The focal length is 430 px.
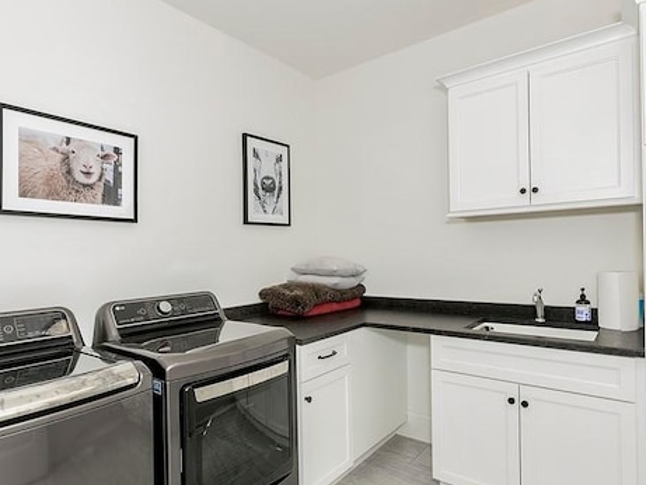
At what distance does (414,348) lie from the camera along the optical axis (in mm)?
2938

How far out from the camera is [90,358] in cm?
145

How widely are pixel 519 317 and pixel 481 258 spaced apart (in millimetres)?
396

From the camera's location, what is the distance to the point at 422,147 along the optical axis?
2867 mm

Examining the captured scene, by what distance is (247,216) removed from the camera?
2.71 meters

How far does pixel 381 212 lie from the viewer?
3056 millimetres

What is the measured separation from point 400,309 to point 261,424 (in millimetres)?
1446

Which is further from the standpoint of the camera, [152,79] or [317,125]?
[317,125]

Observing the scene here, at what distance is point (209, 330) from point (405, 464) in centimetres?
152

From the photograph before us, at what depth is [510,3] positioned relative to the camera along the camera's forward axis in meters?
2.47

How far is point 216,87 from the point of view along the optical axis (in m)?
2.55

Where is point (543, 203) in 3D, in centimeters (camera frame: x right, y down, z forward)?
(108, -19, 216)

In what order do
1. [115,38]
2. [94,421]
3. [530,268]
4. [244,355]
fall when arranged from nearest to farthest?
[94,421] → [244,355] → [115,38] → [530,268]

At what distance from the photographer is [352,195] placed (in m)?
3.20

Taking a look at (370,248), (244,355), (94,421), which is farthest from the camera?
(370,248)

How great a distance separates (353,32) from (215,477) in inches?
98.5

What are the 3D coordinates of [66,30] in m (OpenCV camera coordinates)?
(-1.13, -0.93, 1.86)

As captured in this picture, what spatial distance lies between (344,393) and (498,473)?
80cm

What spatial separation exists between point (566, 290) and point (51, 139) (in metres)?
2.61

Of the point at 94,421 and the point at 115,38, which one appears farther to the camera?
the point at 115,38

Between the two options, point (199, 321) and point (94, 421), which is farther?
point (199, 321)

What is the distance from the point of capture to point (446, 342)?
2.20 m

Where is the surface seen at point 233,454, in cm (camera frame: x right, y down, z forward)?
(-34, 80, 162)
